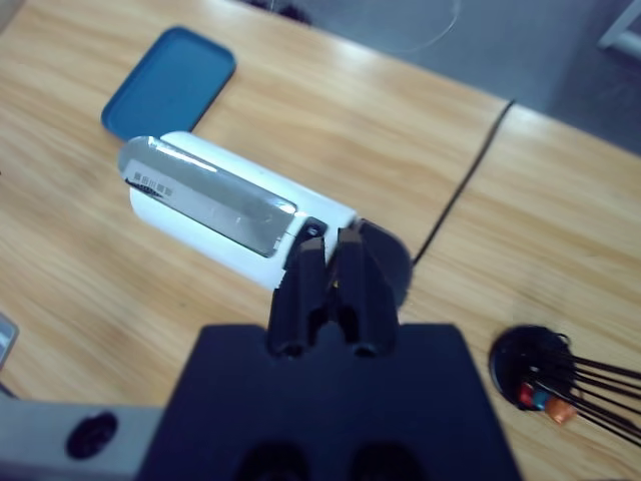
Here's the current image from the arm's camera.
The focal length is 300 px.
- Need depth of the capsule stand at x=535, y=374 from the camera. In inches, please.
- 15.1 in
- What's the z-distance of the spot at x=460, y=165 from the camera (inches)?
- 18.0 in
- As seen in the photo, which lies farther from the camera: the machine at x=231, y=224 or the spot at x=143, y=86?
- the spot at x=143, y=86
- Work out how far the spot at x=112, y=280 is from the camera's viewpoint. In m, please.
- 0.483 m
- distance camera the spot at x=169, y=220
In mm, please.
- 265 mm
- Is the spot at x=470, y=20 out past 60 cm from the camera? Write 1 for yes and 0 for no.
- 1
